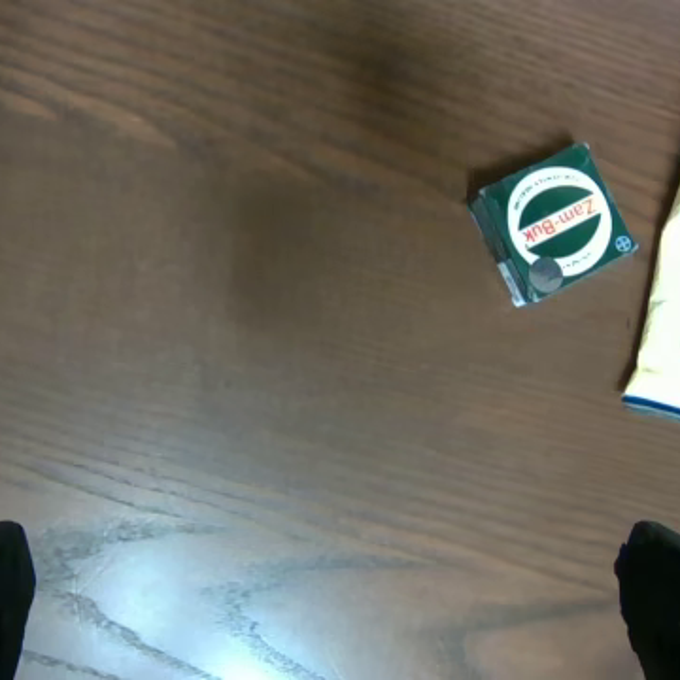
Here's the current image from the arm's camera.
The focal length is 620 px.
is the dark green packet over 5 cm wide
Answer yes or no.
yes
Checking: how far is the dark green packet from my camera right now? Report lengths in cm.
about 30.2 cm
